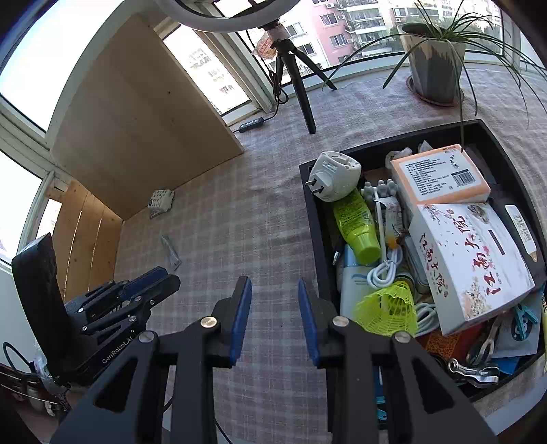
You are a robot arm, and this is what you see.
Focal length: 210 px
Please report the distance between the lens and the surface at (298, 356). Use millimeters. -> 233 millimeters
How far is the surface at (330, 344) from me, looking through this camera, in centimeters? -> 6.9 centimeters
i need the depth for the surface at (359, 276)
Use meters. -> 0.201 meters
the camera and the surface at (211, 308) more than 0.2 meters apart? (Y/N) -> Y
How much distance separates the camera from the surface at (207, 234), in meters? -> 0.389 meters
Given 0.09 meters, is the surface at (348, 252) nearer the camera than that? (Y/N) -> N
